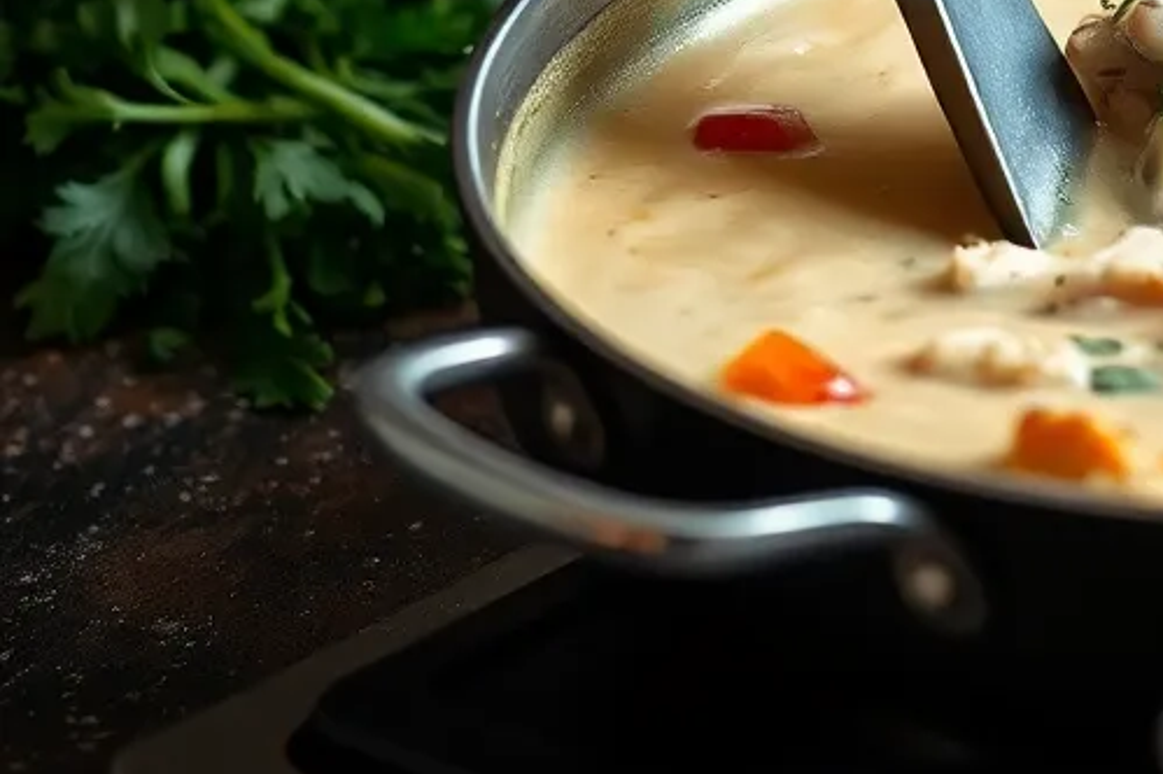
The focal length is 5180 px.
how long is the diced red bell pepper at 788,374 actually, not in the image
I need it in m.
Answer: 0.02 m.
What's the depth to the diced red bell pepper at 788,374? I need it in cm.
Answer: 81 cm.
